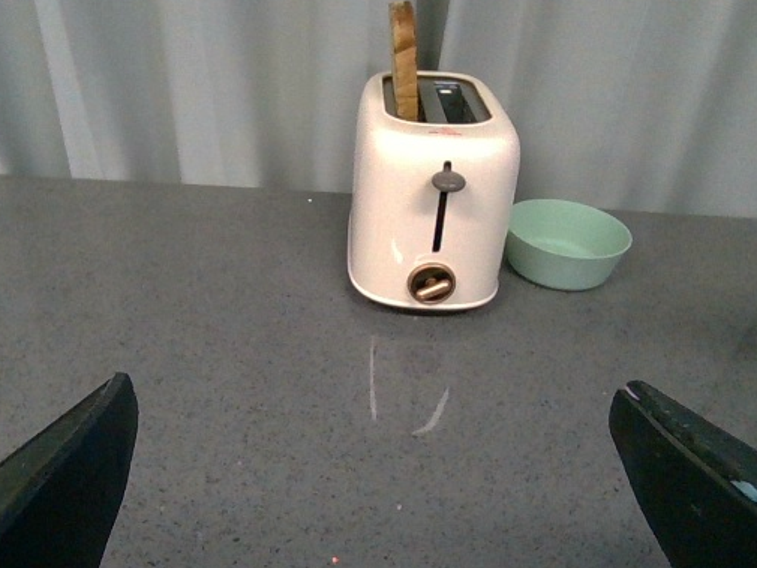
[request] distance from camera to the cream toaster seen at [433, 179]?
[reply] ~43.8 centimetres
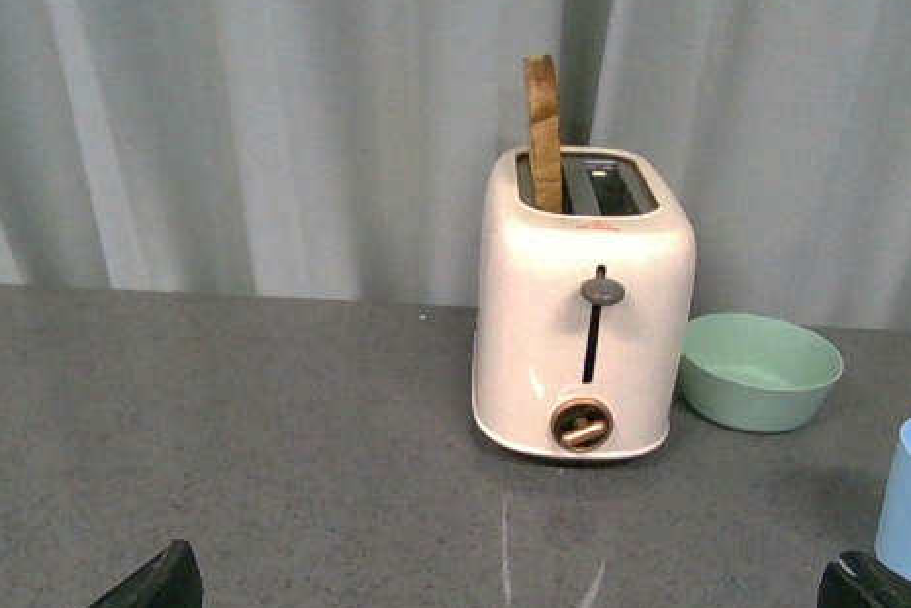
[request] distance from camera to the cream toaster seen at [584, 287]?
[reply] ~43.8 centimetres
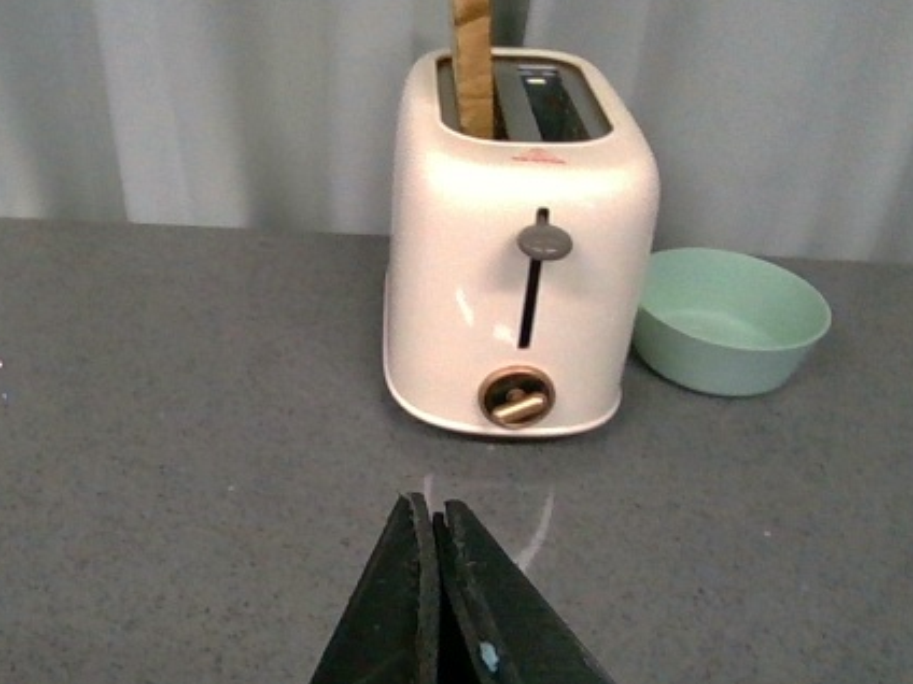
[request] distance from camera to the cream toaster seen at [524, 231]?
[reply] ~38.2 centimetres
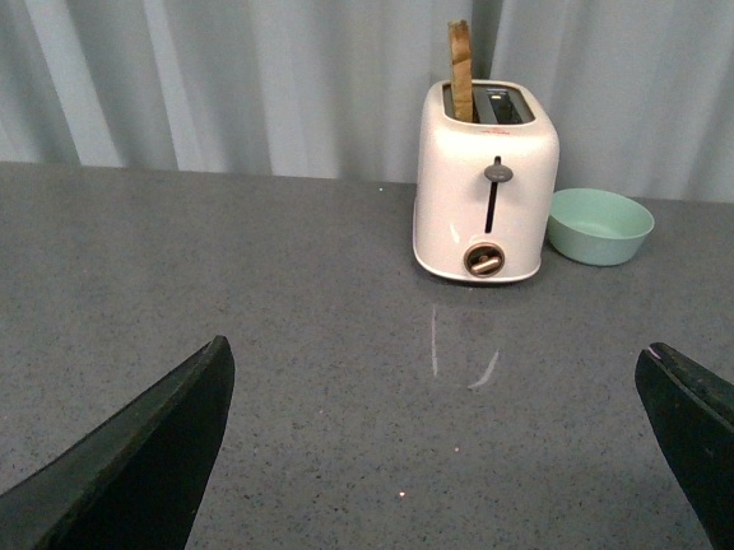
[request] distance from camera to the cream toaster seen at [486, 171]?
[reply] ~44.0 centimetres
